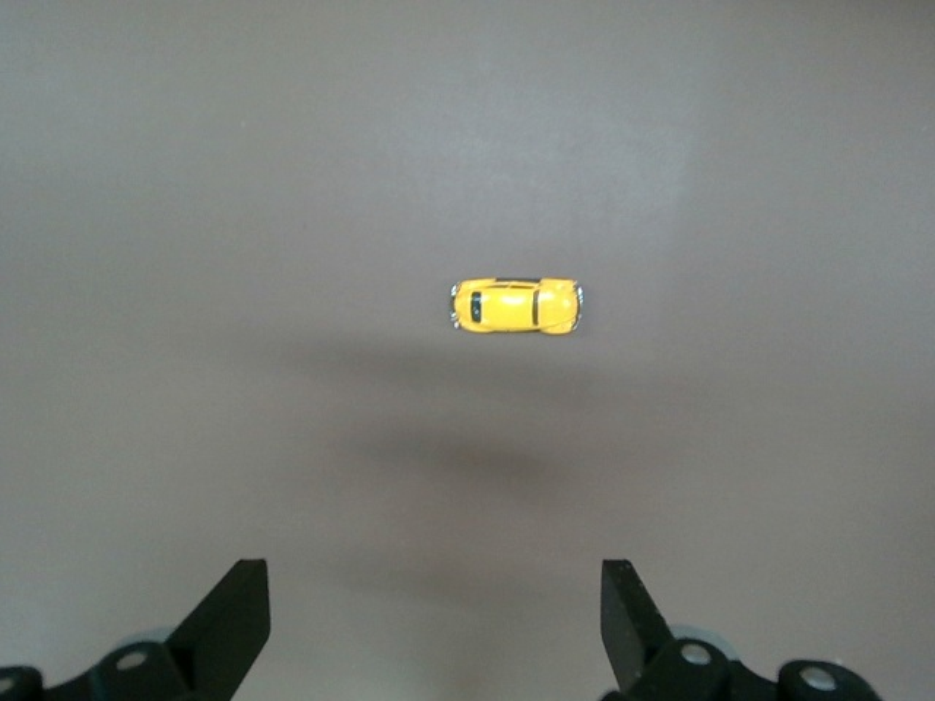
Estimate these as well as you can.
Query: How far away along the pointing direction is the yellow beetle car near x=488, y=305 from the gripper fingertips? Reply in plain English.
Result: Counting only the direction the gripper points, the yellow beetle car near x=488, y=305 is ahead of the jaw tips by 286 millimetres.
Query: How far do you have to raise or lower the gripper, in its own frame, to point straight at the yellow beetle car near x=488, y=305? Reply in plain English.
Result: For the arm to point straight at the yellow beetle car near x=488, y=305, its up/down shift in the end effector's frame is 77 millimetres up.
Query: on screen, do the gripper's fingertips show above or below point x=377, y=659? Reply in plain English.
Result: In the picture, the gripper's fingertips are above point x=377, y=659.
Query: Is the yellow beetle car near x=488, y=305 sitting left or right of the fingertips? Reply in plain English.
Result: Compared with the jaws, the yellow beetle car near x=488, y=305 is off to the right.
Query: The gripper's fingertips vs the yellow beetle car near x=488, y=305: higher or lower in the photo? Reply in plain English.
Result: The gripper's fingertips are lower in the photo.
